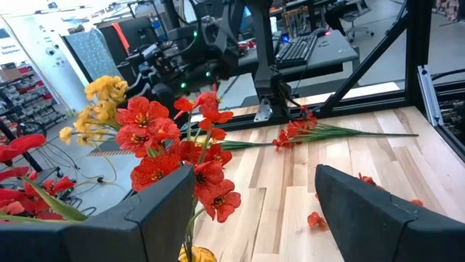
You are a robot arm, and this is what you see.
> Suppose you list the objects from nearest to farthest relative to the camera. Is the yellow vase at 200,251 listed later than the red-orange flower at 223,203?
Yes.
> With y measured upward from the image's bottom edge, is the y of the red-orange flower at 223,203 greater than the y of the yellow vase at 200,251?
Yes.
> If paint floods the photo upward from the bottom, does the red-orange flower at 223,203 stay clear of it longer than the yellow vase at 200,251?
Yes.
